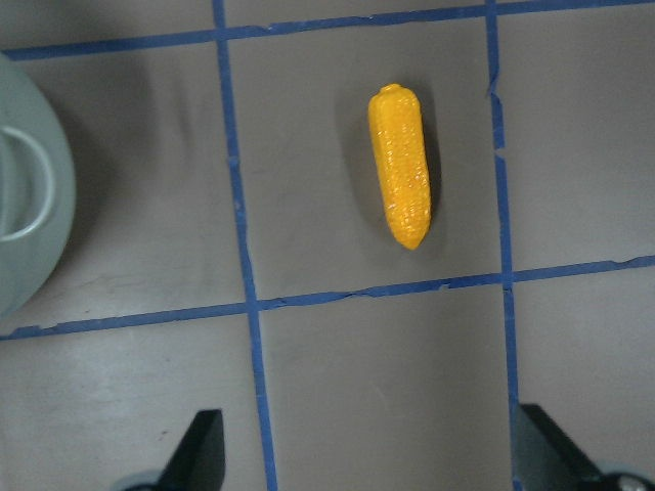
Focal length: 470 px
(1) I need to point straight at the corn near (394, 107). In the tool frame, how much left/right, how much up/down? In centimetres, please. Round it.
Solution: Right by 4 cm; up by 15 cm
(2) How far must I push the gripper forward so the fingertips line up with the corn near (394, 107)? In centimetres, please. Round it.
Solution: 23 cm
